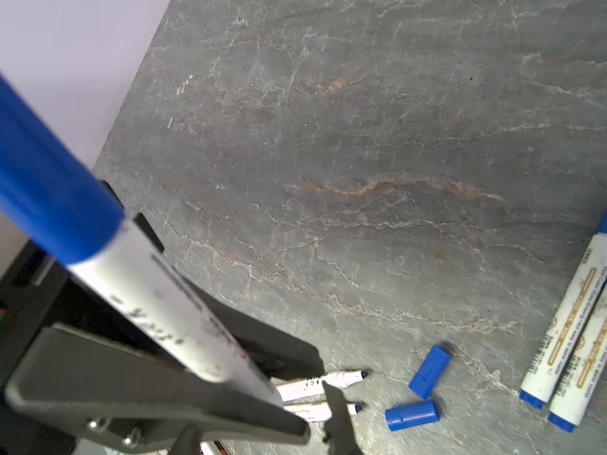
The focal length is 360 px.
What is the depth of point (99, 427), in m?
0.12
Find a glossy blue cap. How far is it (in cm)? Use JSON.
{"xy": [416, 415], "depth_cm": 24.7}
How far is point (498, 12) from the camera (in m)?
0.29
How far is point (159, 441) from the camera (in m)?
0.13
